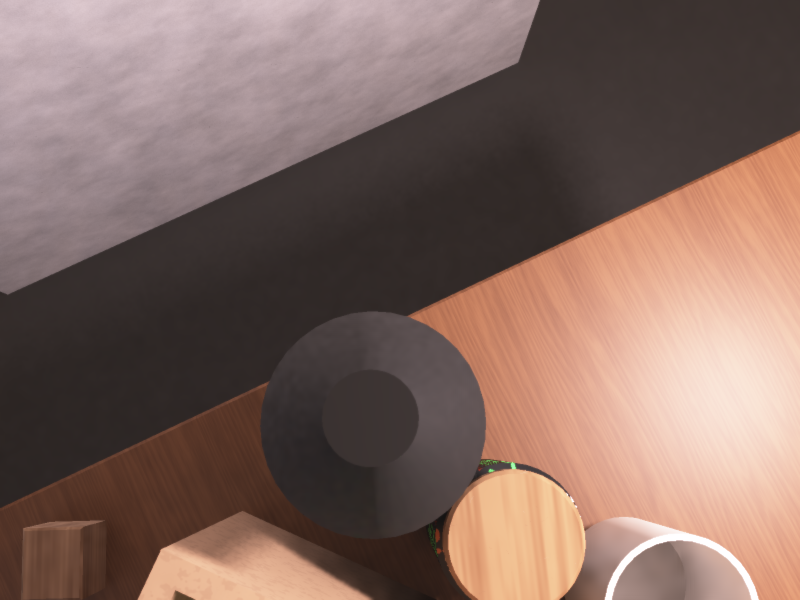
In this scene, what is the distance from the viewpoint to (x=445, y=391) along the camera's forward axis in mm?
351

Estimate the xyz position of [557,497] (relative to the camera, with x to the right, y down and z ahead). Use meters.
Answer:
(0.074, 0.093, 0.456)

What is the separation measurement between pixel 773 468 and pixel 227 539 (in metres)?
0.346

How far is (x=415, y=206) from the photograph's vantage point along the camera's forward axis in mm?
1260

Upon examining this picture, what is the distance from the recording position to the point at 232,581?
38.1cm

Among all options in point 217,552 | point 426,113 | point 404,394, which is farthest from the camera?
point 426,113

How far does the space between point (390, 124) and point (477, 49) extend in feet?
0.544

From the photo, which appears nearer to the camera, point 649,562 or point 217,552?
point 217,552

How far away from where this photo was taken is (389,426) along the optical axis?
300 millimetres

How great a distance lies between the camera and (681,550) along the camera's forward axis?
0.581 metres

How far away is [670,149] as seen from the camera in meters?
1.277

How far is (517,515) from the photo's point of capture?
45.4 cm

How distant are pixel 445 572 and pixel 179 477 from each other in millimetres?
208

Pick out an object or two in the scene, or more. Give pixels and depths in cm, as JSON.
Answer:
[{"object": "block", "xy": [63, 560], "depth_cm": 54.6}, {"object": "bottle", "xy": [373, 425], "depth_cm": 30.0}]

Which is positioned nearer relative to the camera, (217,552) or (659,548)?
(217,552)

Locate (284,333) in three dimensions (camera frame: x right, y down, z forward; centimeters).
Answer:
(-14.7, 4.3, 123.3)

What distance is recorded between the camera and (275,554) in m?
0.492

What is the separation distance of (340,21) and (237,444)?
1.568 feet
